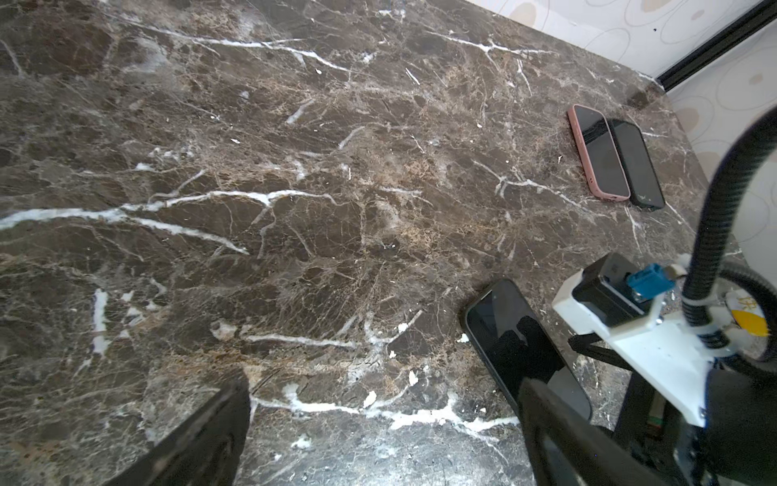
How long is a straight line from the fingertips to the phone case located at column 481, row 353?
A) 18 centimetres
B) 10 centimetres
A)
Operator question: is the pink-cased phone located at column 597, row 191 to the gripper's left in this view?
A) No
B) Yes
A)
What's the camera depth reading for the pink-cased phone located at column 597, row 191?
A) 38 centimetres
B) 65 centimetres
A)
